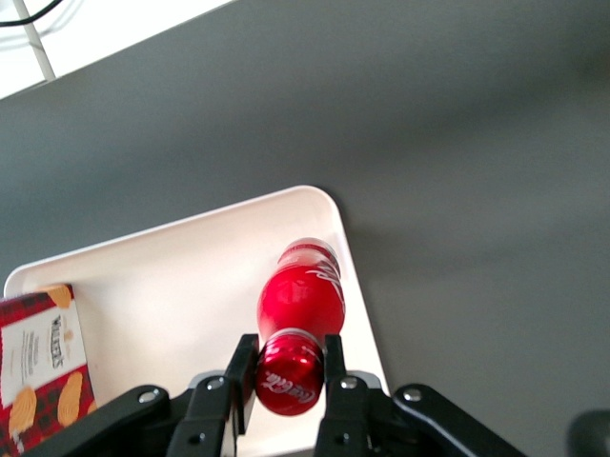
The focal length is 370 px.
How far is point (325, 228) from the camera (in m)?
0.365
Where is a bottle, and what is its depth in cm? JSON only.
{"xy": [301, 304], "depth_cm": 17.7}
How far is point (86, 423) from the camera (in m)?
0.092
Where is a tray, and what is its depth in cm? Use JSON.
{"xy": [166, 294], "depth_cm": 38.1}
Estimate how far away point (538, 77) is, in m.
0.345
